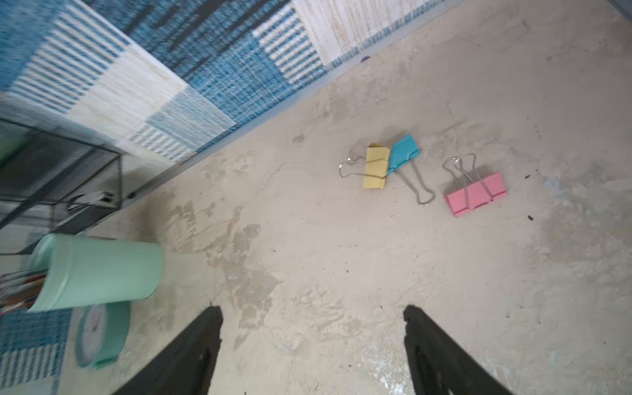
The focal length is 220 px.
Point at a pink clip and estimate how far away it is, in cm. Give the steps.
Pixel: (472, 196)
Edge pixels: (459, 157), (481, 205)
Size in the image = √((481 − 459)² + (205 − 157)²) = 53 px
Real size ≈ 5.7 cm
Distance from the camera = focal length × real size ÷ size in the image = 220 × 5.7 ÷ 53 = 23.7 cm
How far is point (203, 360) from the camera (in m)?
0.083
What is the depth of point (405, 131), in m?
0.294
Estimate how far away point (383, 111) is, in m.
0.315
